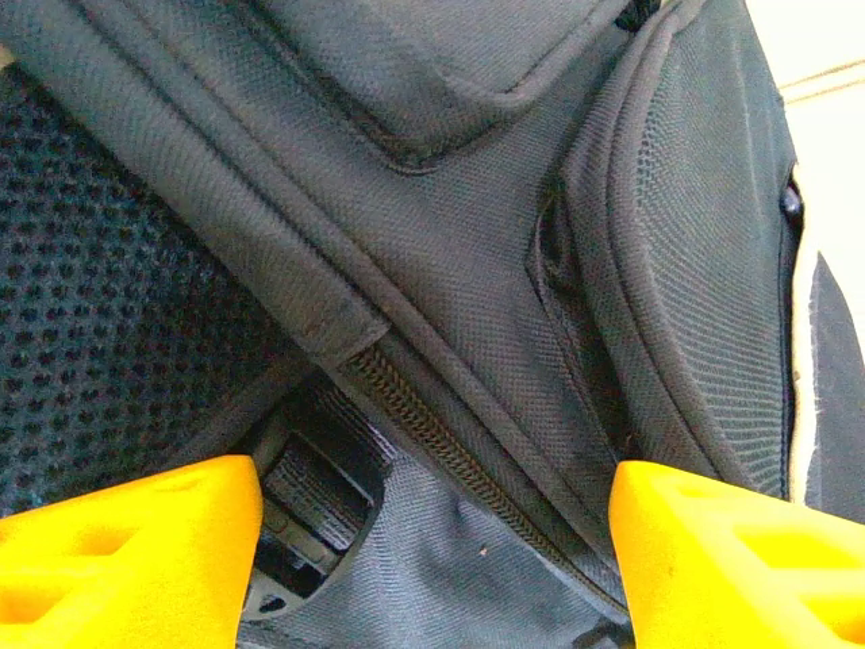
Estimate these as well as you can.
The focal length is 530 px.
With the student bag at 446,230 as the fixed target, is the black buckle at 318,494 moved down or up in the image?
Up

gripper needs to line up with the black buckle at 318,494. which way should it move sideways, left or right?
Left

